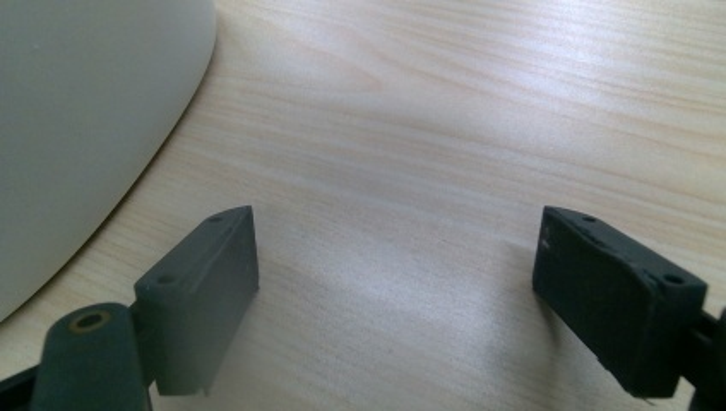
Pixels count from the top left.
further back: the surface at column 290, row 96 or the surface at column 303, row 331: The surface at column 290, row 96.
the surface at column 482, row 232 camera distance: 0.124 m.
the surface at column 100, row 391 vs the surface at column 141, row 250 nearer: The surface at column 100, row 391.
the surface at column 333, row 274 range from camera: 0.118 m.
measured depth of the surface at column 521, row 168: 0.136 m.
the surface at column 303, row 331 / the surface at column 521, row 168 distance: 0.095 m.
